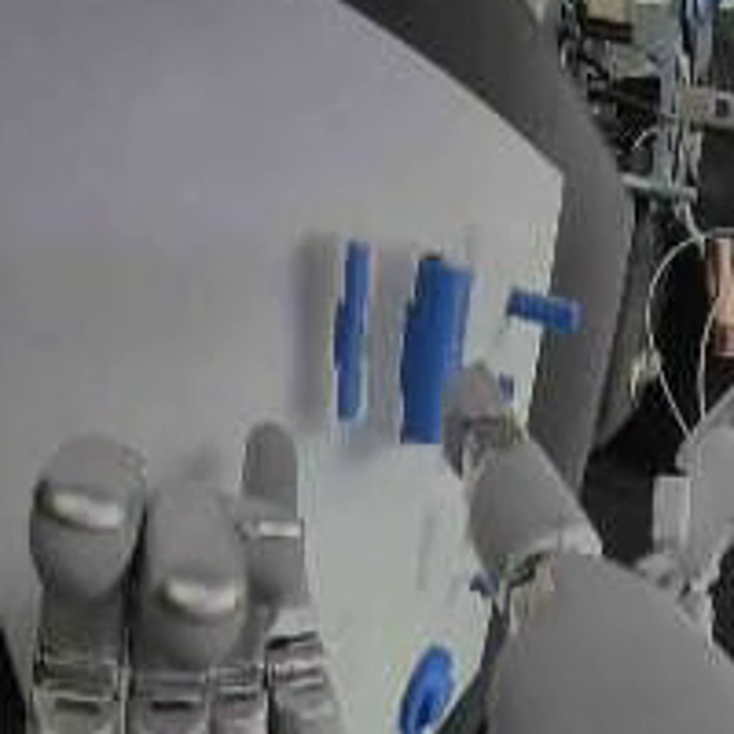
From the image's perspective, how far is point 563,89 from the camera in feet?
1.129

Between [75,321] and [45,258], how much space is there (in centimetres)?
1.4

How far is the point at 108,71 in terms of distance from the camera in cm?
10.3

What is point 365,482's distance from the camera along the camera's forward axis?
0.691 ft

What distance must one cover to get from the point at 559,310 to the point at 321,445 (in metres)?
0.165

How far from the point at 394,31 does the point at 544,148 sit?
18.4 cm

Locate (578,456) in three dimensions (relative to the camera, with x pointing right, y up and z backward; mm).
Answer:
(293, -89, -643)

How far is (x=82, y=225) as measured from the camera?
10.4 cm

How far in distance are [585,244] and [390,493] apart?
34.4cm

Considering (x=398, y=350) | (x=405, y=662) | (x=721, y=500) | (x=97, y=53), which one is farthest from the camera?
(x=721, y=500)

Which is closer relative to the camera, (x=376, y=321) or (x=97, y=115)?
(x=97, y=115)

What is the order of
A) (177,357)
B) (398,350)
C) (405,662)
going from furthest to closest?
(405,662) → (398,350) → (177,357)

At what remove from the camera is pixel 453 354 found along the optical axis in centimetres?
19.4

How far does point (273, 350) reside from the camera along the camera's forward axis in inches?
6.23

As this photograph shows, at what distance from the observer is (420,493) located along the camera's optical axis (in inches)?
10.08

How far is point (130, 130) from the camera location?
0.361ft

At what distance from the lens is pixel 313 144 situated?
0.158 m

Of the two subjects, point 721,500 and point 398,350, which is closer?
point 398,350

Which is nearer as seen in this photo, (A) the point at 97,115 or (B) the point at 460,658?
(A) the point at 97,115

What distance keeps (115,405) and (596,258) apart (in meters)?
0.519

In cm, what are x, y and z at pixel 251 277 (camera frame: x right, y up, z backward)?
(-3.4, 2.2, -14.7)

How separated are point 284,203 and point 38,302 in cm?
7.7

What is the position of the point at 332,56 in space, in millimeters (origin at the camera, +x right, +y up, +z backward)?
(-11, 83, -158)
